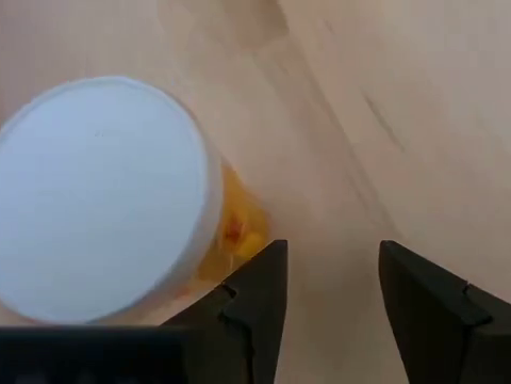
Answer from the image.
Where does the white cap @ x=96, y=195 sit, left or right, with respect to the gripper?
left
